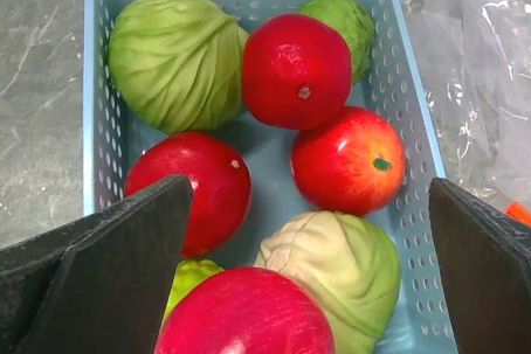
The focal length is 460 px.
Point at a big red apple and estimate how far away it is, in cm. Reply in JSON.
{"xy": [349, 159], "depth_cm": 28.8}
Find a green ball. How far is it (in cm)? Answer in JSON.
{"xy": [339, 12], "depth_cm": 32.9}
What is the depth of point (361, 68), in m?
0.35
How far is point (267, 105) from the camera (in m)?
0.27
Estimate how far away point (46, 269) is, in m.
0.07
